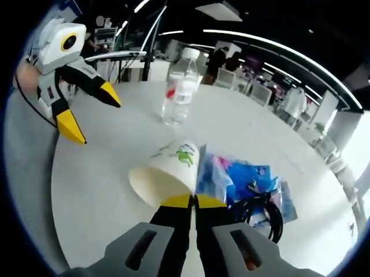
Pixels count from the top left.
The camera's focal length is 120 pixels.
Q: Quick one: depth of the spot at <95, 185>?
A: around 12.5 cm
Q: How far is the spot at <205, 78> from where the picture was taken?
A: around 309.5 cm
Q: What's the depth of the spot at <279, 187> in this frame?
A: around 15.1 cm
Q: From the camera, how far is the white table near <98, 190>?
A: around 12.2 cm
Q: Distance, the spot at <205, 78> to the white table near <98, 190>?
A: around 352.7 cm
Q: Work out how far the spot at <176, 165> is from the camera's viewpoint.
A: around 11.4 cm
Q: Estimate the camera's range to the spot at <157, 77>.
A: around 173.5 cm
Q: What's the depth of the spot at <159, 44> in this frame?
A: around 339.3 cm
